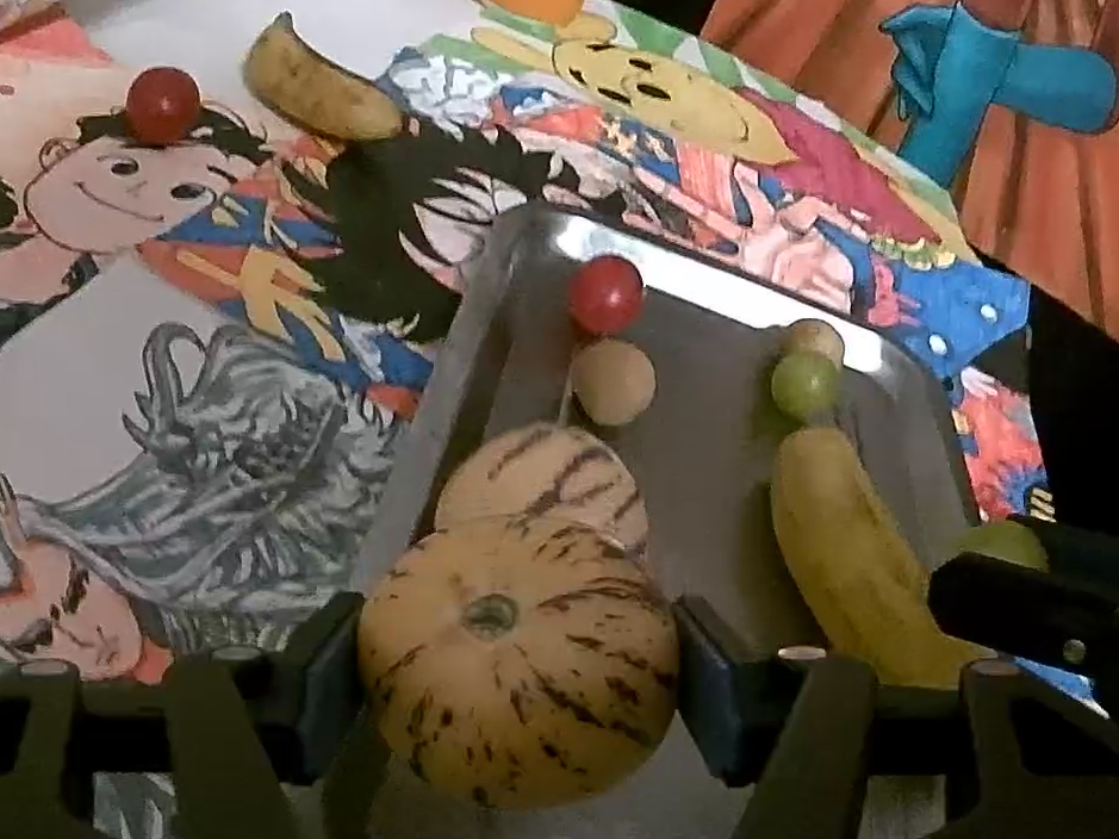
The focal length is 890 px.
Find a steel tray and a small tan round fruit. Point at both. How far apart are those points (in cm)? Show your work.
Steel tray: pixel (917, 386), depth ≈ 35.4 cm
Small tan round fruit: pixel (613, 383), depth ≈ 27.9 cm
Difference in the image plane ≈ 14.2 cm
Depth difference = 35.4 − 27.9 = 7.5 cm
Distance = √(difference in the image plane² + depth difference²) = √(14.2² + 7.5²) = 16.1 cm
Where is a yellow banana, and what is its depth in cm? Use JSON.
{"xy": [851, 565], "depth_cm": 23.8}
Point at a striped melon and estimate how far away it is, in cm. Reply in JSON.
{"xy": [517, 666], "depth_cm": 12.0}
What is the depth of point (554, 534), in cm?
13.7
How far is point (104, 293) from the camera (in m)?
0.237
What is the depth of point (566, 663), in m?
0.120
